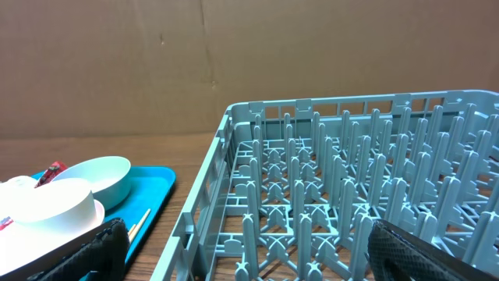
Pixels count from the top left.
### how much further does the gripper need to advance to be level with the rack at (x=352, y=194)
149 mm

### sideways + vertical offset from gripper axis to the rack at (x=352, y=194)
right: 111 mm / down: 94 mm

